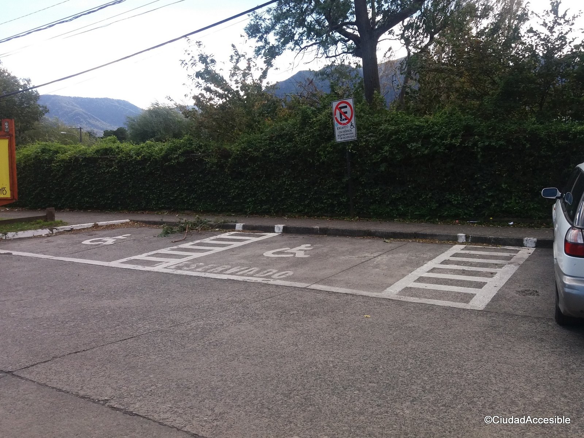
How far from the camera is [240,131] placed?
17094 mm

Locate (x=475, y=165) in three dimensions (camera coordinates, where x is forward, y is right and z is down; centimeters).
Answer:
(1088, 403, -118)

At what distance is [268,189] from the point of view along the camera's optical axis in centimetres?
1378

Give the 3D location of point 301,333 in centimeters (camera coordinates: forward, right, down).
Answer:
(499, 10, 116)

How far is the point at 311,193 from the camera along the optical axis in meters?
13.1

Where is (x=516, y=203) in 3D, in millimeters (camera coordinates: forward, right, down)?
(10523, 4776, -334)

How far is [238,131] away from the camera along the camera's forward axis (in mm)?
16922

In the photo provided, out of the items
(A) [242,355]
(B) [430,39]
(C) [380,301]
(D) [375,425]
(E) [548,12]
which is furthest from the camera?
(B) [430,39]

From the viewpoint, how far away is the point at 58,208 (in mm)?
19156

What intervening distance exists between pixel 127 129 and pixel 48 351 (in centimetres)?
5045

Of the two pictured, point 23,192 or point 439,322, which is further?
point 23,192

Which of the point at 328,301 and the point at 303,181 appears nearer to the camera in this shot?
the point at 328,301

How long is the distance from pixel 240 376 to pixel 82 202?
1624cm

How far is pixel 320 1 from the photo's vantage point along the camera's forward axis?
17000 mm

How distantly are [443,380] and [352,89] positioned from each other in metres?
15.6

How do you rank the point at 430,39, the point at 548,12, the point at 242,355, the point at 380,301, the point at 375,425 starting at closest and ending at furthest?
the point at 375,425 < the point at 242,355 < the point at 380,301 < the point at 548,12 < the point at 430,39

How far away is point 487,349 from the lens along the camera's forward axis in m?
4.41

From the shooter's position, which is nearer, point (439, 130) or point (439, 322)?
point (439, 322)

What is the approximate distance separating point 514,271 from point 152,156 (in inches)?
482

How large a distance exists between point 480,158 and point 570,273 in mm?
6678

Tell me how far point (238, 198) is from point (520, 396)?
1154 cm

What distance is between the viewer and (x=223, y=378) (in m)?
4.02

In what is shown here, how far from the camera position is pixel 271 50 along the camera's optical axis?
18812mm
